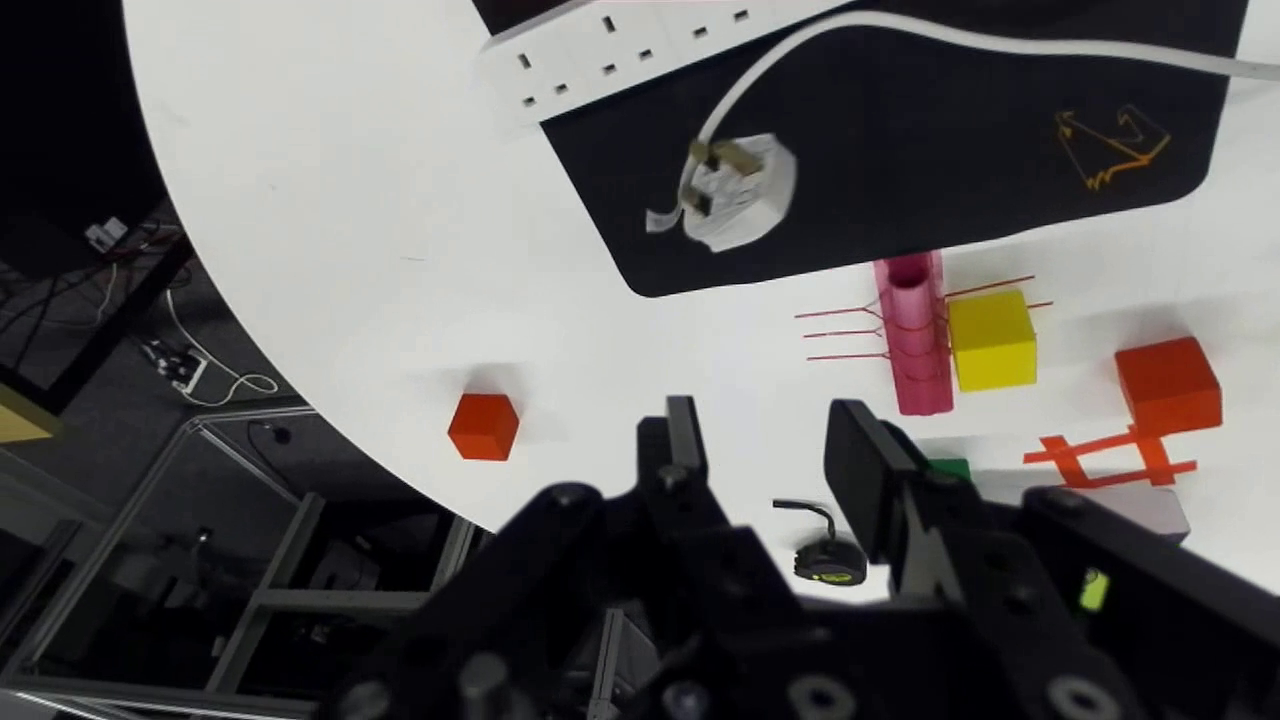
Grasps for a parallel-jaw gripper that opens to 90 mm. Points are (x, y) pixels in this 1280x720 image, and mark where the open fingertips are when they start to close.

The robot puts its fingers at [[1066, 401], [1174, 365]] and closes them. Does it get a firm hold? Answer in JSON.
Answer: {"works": false, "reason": "finger_hits_object"}

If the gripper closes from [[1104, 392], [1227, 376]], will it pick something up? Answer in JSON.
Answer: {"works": true}

